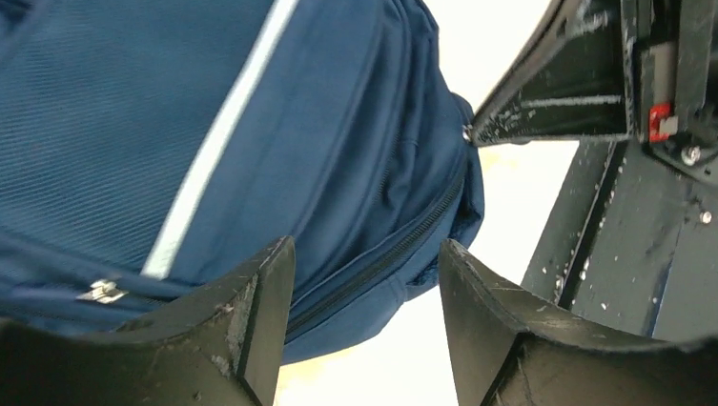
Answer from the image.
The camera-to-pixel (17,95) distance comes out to 18.8 centimeters.
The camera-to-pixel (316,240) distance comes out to 20.5 centimeters.
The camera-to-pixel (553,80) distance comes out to 20.5 centimeters.
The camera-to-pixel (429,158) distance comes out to 23.7 centimeters.
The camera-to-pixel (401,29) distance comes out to 25.9 centimeters.
